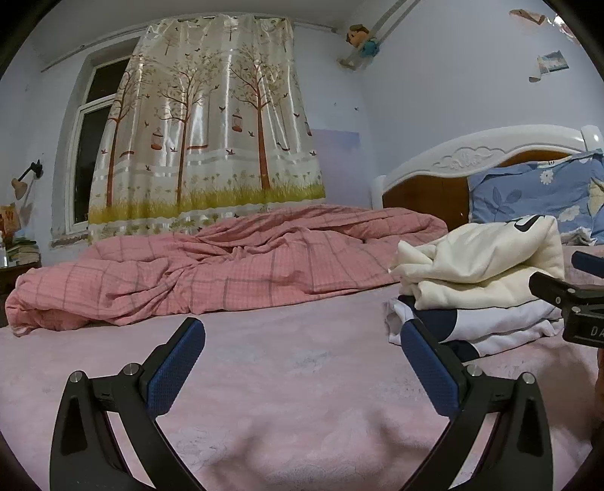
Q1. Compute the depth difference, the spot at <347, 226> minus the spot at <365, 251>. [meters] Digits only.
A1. 0.140

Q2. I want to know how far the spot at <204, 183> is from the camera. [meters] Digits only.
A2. 1.054

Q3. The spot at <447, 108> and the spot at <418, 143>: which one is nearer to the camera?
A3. spot at <447, 108>

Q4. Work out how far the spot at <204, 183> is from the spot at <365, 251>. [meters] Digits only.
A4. 0.845

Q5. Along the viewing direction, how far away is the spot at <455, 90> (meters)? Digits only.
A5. 0.749

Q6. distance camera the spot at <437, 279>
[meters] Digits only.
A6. 0.257

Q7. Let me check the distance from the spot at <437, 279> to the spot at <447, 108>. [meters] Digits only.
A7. 1.128

